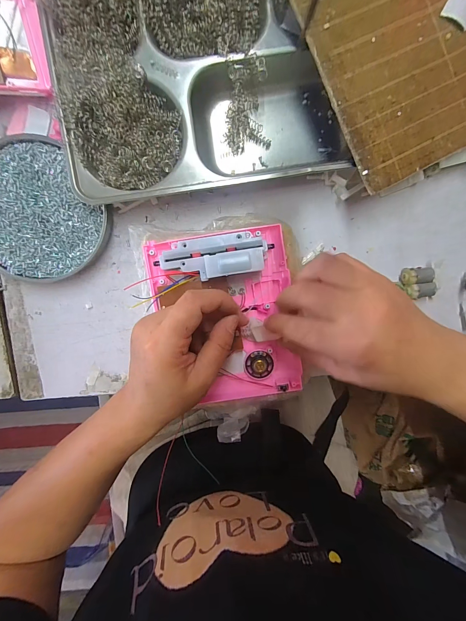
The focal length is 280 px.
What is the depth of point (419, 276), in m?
0.287
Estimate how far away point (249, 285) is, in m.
0.241
